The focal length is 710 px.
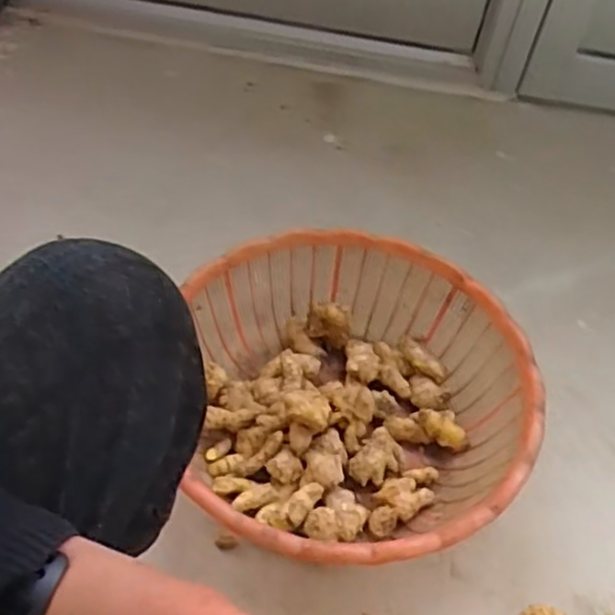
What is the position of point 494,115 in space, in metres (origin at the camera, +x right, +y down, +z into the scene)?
(0.280, -0.288, 1.108)

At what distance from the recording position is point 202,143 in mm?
1038

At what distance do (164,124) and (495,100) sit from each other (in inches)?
20.18

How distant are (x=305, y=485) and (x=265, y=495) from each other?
3.9 centimetres

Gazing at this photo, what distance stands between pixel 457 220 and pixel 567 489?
39.2 centimetres

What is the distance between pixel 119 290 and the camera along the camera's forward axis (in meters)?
0.361

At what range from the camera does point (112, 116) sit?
112.5 cm

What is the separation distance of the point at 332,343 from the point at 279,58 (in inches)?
21.77

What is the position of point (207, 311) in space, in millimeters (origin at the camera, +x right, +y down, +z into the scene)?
(-104, 5, 730)

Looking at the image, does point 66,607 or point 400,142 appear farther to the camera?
point 400,142

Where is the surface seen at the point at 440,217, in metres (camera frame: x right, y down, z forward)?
(0.177, -0.118, 0.967)

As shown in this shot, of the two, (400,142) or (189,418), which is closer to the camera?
(189,418)

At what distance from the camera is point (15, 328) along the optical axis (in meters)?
0.342

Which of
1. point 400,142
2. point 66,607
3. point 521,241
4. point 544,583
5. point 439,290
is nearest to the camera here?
point 66,607

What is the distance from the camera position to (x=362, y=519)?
2.179ft

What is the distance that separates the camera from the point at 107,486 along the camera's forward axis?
13.60 inches

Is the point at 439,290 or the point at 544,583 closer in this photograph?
the point at 544,583

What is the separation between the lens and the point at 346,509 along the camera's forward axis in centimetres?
66.0

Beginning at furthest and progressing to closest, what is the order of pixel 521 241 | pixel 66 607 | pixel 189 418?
pixel 521 241 > pixel 189 418 > pixel 66 607

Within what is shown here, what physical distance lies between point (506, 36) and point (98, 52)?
630 millimetres

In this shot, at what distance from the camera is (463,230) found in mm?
954

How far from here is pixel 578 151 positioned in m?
1.059

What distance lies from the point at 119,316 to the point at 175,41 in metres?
0.910
